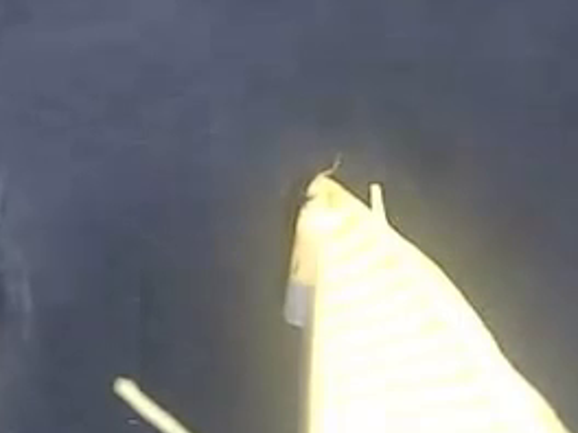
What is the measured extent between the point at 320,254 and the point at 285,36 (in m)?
0.074

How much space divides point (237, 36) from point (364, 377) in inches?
3.78

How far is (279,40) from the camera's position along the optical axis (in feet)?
0.606

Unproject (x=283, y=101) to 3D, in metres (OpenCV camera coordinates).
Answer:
(-0.001, -0.021, 0.187)

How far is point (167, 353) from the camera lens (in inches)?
7.07

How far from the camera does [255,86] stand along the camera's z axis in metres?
0.185

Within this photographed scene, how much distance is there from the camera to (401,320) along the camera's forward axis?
0.109 m

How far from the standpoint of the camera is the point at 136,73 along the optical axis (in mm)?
178

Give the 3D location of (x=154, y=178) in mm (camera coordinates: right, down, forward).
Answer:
(-24, -7, 183)

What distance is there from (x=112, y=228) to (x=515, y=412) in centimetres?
10.0

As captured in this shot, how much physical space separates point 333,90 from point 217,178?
27 mm

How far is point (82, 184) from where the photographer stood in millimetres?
179

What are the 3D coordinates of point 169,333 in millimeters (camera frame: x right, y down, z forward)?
(-21, 21, 181)

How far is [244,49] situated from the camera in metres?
0.183

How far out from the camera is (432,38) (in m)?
0.193

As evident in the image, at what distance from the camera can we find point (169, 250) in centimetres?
18.5

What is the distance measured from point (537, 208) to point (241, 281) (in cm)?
5.7
